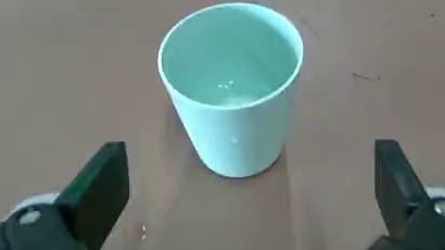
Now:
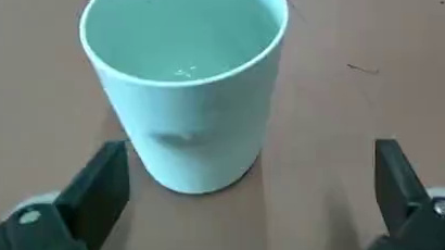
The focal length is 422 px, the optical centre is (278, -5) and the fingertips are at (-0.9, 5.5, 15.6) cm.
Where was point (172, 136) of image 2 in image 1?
[222, 139]
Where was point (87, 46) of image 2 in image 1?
[164, 78]
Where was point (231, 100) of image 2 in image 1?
[265, 117]
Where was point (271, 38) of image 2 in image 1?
[291, 72]
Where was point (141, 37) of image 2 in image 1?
[193, 63]
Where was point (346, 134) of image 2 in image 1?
[352, 132]
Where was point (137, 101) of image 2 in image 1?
[200, 117]
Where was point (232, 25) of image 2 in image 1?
[260, 52]
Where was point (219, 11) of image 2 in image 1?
[250, 42]
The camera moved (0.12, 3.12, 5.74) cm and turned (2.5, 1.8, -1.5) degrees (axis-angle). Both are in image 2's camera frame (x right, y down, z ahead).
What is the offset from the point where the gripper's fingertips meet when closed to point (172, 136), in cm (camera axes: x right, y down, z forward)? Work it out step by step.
Same point in image 1: (222, 139)
Lens distortion: small
With the camera's turn undone = (222, 139) rotated by (-2.5, -1.8, 1.5) degrees = (203, 159)
Parallax in x = 203 - 172 = 31 px
Pixels from centre = 203 - 278 = -75 px
Depth = (focal length * move right - pixels from centre * move ahead) / parallax = (422 * 0.12 - (-75) * 5.74) / 31 = (50.64 - (-430.5)) / 31 = 481.14 / 31 = 15.5 cm
Right of the camera = (x - centre x) * depth / focal length = (172 - 278) * 15.5 / 422 = -3.9 cm
Down from the camera = (y - centre y) * depth / focal length = (136 - (-5)) * 15.5 / 422 = 5.2 cm
Offset = (right, down, depth) - fingertips = (-3.9, 5.2, 15.5) - (-0.9, 5.5, 15.6) = (-3.0, -0.3, -0.1) cm
Would the fingertips close on that exact spot? maybe
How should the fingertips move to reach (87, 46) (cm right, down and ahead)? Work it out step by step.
Same point in image 1: (164, 78)
Lens distortion: small
With the camera's turn undone = (164, 78) rotated by (-2.5, -1.8, 1.5) degrees = (146, 95)
Parallax in x = 146 - 87 = 59 px
Pixels from centre = 146 - 278 = -132 px
Depth = (focal length * move right - pixels from centre * move ahead) / parallax = (422 * 0.12 - (-132) * 5.74) / 59 = (50.64 - (-757.68)) / 59 = 808.32 / 59 = 13.7 cm
Right of the camera = (x - centre x) * depth / focal length = (87 - 278) * 13.7 / 422 = -6.2 cm
Down from the camera = (y - centre y) * depth / focal length = (46 - (-5)) * 13.7 / 422 = 1.7 cm
Offset = (right, down, depth) - fingertips = (-6.2, 1.7, 13.7) - (-0.9, 5.5, 15.6) = (-5.3, -3.8, -1.9) cm
Would the fingertips close on that exact spot? no
